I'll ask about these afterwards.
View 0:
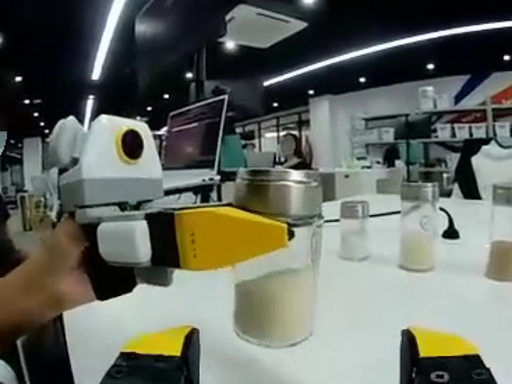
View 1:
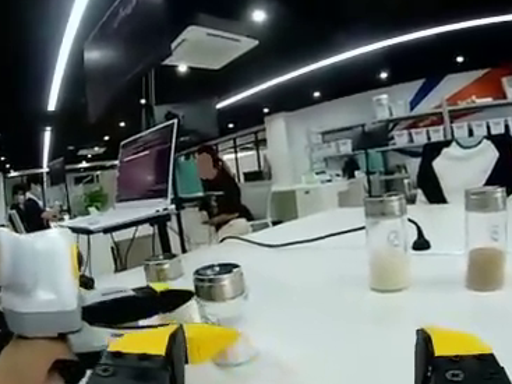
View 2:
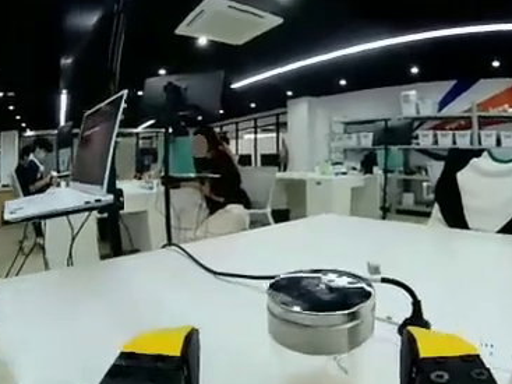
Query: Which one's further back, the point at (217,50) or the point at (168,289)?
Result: The point at (217,50)
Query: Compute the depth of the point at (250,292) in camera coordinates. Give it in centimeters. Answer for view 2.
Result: Approx. 41.6 centimetres
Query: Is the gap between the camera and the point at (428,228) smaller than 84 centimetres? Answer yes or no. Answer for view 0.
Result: Yes
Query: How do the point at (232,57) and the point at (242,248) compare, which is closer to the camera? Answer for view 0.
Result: The point at (242,248)
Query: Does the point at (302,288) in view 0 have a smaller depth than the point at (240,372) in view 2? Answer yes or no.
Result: Yes
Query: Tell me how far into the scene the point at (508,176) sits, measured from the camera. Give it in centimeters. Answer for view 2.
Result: Approx. 66.4 centimetres
